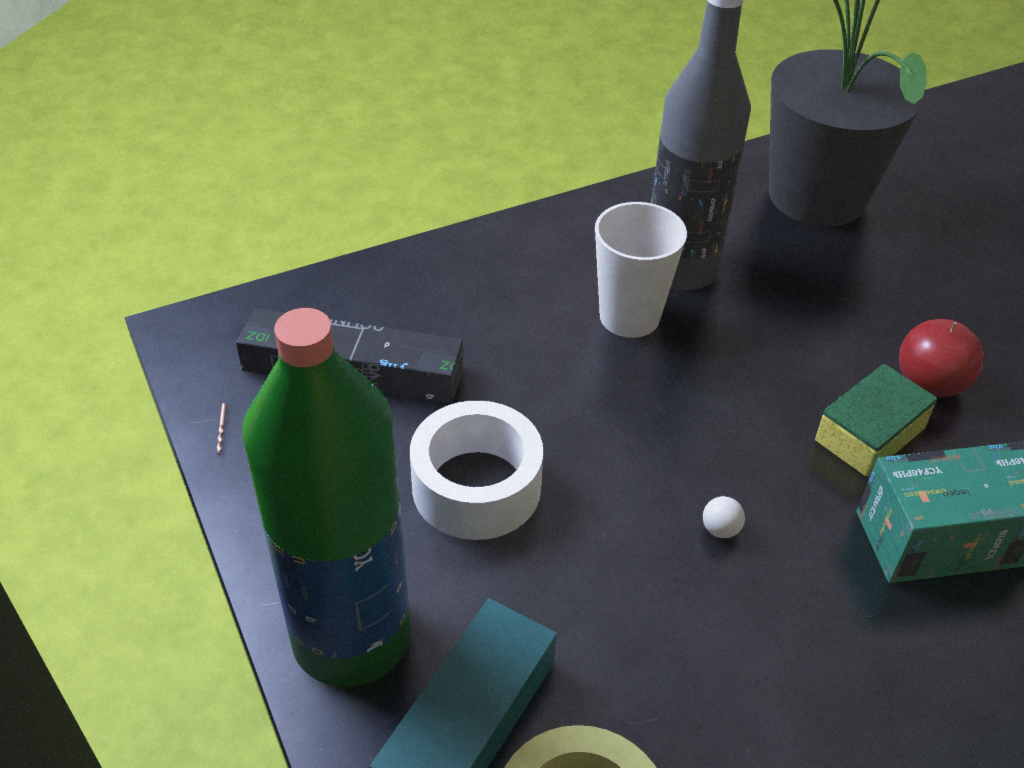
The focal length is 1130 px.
Work out how much farther the cup located at (632,277) lies from the camera than the bottle located at (330,506) does. A rough figure will do.
Approximately 34 cm.
Estimate how far from the lens the surface at (754,121) is. A rough figure will do.
Approximately 297 cm.
Next, the distance between the bottle located at (330,506) and the ball located at (723,517). A rough figure will do.
Approximately 35 cm.
Between the box located at (371,354) and the surface at (556,199), which is nearer the lens?
The box located at (371,354).
What's the distance from my viewpoint to the surface at (602,320)? A rough figure will do.
Approximately 107 cm.
